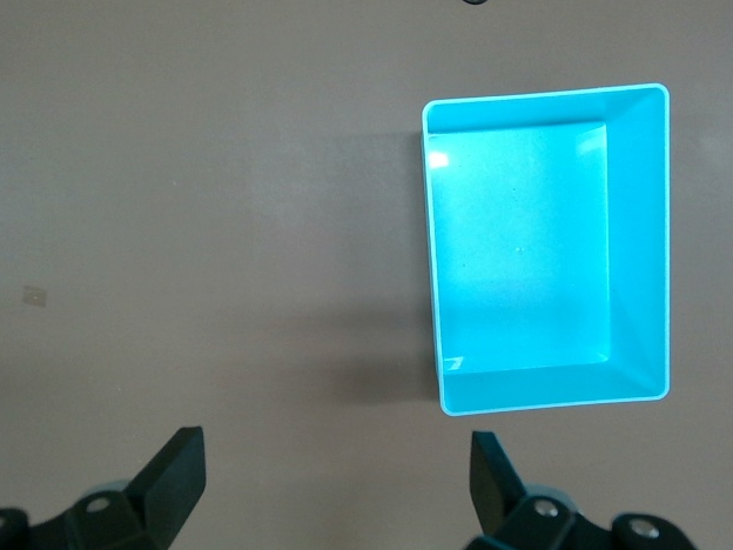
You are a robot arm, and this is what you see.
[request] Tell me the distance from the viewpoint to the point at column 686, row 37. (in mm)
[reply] 520 mm
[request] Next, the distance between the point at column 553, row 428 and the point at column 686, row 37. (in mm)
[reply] 493 mm
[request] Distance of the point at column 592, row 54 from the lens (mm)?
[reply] 523 mm
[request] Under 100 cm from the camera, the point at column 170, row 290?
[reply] Yes
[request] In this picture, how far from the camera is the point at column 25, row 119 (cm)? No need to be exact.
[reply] 54 cm
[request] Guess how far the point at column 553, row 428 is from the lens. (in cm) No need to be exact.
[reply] 57 cm
